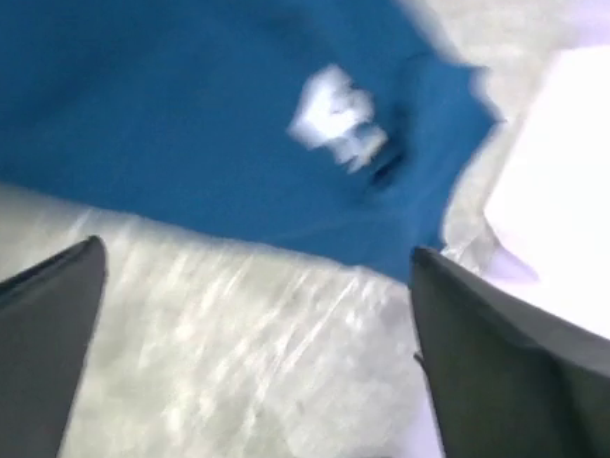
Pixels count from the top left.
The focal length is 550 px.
Report the point-to-point distance between the point at (329,135) and the point at (536,104). Report lengths in inches. Digits only.
19.9
Report the point-to-point distance between the point at (236,377) and the point at (319,420). Report lengths in inches. Digits only.
8.1
Report the point-to-point distance between the point at (82,51) and the point at (246,80). Report lengths in inches. Digits only.
4.4
